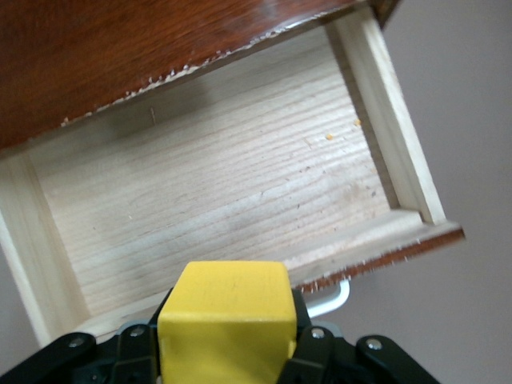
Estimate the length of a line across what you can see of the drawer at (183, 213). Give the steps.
Real size ≈ 31.9 cm
Endpoints: (16, 281), (410, 122)
Apparent size = √((410 − 16)² + (281 − 122)²) = 425 px
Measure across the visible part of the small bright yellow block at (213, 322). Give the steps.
Real size ≈ 4.9 cm
Endpoints: (158, 322), (296, 322)
Apparent size = 296 − 158 = 138 px
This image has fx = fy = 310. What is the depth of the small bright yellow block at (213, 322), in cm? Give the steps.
Depth = focal length × real size / apparent size = 310 × 4.9 / 138 = 11.0 cm
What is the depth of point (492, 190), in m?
0.377
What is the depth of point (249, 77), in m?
0.275
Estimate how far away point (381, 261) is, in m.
0.206
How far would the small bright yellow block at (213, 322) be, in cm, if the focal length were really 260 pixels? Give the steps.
Depth = focal length × real size / apparent size = 260 × 4.9 / 138 = 9.2 cm
